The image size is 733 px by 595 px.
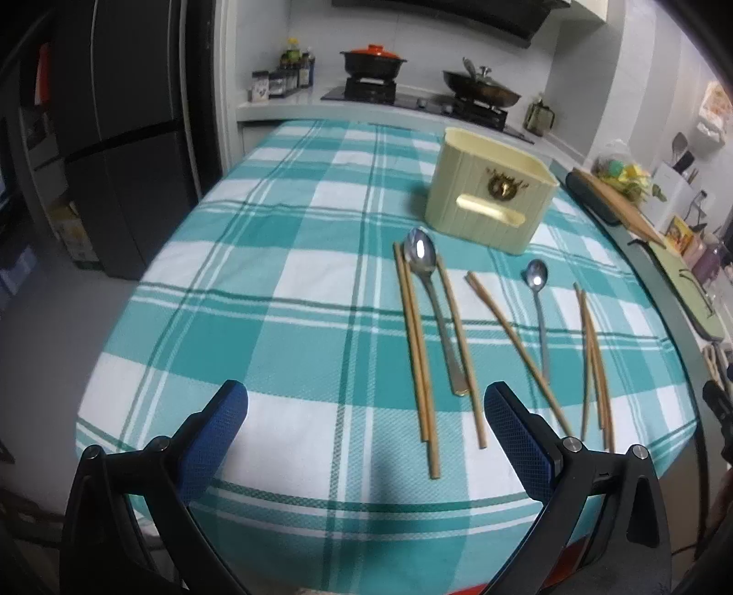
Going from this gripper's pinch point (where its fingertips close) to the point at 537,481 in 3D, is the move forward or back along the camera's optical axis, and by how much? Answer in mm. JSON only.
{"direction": "back", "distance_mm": 70}

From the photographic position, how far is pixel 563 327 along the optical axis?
0.284 meters

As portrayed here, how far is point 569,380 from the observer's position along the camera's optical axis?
234 mm

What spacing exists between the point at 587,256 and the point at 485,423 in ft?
1.395

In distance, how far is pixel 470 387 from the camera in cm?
22.4

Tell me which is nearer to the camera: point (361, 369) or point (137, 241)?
point (361, 369)

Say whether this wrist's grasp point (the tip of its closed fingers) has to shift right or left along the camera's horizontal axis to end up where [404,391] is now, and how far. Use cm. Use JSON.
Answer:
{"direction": "right", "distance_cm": 3.3}

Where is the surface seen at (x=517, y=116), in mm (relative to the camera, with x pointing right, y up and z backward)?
(780, 951, -1044)

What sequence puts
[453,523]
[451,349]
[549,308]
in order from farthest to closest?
[549,308] → [451,349] → [453,523]

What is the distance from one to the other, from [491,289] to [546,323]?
80 millimetres

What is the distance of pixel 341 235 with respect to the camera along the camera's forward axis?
0.340 metres

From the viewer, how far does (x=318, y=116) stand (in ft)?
2.231

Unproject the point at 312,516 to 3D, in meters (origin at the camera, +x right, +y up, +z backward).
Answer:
(-0.034, -0.140, -0.144)

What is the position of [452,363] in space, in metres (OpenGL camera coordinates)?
(0.078, -0.053, -0.238)

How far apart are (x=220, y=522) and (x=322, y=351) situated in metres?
0.163

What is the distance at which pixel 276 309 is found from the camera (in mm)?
256

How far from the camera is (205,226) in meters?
0.330

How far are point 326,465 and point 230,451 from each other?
0.070m

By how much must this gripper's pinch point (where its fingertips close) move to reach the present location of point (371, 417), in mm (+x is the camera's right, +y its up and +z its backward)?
(6, -51, -69)

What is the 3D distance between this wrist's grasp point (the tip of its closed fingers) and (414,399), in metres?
0.101

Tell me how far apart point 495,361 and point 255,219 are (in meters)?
0.333

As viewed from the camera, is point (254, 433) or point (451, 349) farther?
point (451, 349)

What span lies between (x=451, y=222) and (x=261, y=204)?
268 mm

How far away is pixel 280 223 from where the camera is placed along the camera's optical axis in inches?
13.63

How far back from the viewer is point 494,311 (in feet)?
0.919

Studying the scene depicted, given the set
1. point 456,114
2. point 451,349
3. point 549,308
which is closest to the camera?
point 451,349

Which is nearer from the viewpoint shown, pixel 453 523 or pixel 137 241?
pixel 453 523
